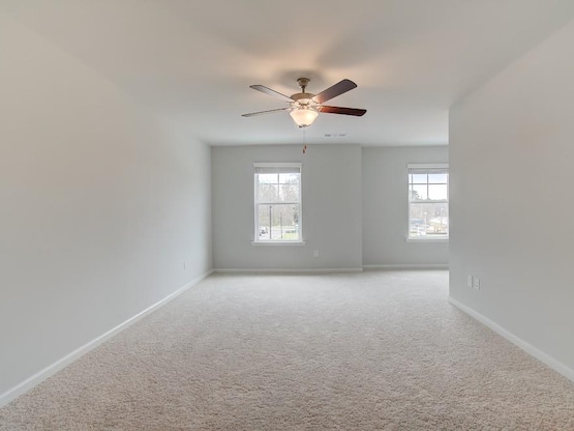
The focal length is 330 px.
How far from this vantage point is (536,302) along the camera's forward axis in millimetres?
2523

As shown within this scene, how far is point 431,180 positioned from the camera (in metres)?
6.44

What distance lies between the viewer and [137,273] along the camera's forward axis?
3.68 metres

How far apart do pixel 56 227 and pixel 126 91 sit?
62.1 inches

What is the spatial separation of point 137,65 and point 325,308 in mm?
3114

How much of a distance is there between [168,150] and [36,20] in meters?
2.33

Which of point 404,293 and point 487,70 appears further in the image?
point 404,293

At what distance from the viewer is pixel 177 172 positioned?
4.80 m

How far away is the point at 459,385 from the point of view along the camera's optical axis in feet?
6.99

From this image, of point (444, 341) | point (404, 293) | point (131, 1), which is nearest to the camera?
point (131, 1)

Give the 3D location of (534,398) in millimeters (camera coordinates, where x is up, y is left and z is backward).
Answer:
(-1123, -1522, -1979)

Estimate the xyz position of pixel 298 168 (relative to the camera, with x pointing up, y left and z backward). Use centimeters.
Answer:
(89, -22, -625)

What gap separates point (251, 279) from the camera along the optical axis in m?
5.71

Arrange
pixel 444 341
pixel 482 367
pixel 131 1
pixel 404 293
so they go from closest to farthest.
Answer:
1. pixel 131 1
2. pixel 482 367
3. pixel 444 341
4. pixel 404 293

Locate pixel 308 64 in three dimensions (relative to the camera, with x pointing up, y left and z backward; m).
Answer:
(1.25, -0.18, -2.76)

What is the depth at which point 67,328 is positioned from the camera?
2.64 m

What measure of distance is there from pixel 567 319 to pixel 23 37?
13.5ft

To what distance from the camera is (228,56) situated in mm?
2632

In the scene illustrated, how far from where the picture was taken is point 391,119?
448cm

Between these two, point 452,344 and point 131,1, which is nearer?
point 131,1

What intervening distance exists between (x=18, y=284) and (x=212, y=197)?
4229mm

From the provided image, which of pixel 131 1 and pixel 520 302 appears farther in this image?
pixel 520 302

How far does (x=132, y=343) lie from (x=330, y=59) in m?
2.96
